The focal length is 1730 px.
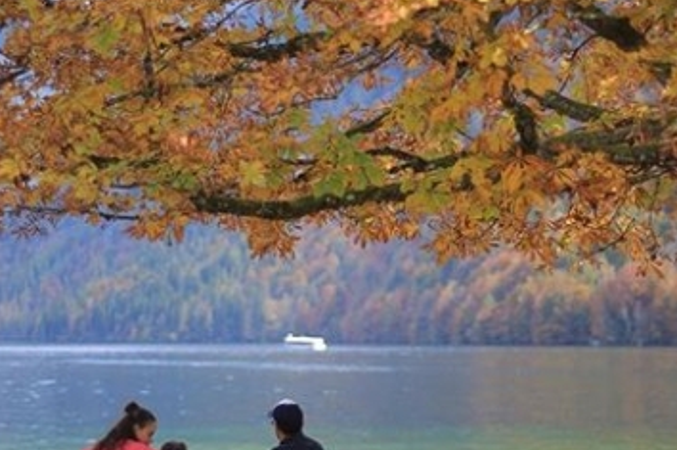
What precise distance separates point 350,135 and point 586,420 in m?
58.9

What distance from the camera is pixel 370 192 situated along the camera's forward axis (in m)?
14.1

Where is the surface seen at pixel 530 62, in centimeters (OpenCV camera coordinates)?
(126, -107, 1136)

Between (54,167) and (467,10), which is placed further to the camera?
(54,167)

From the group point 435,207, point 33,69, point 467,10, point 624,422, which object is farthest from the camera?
point 624,422

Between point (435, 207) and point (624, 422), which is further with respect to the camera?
point (624, 422)

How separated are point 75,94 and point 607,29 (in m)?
4.18

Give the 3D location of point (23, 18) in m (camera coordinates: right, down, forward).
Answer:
(-2.69, -1.76, 14.97)

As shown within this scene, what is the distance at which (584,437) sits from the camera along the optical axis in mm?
59143

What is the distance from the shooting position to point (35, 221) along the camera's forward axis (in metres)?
17.1

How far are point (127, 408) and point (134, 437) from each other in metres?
0.26

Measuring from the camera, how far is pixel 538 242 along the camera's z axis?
17.3 m

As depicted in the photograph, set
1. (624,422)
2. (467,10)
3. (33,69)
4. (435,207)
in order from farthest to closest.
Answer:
(624,422), (33,69), (435,207), (467,10)

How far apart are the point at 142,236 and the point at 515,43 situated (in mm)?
5671

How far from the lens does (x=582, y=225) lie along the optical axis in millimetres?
17203

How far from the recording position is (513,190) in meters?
11.9

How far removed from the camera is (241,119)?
16549 millimetres

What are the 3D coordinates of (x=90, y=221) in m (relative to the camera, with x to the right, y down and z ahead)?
(-2.23, -0.03, 15.67)

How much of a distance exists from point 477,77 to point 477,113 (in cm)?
759

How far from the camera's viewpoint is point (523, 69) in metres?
11.3

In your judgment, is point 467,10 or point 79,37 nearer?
point 467,10

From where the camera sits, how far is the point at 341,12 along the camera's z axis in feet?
42.8

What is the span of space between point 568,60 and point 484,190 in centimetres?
576
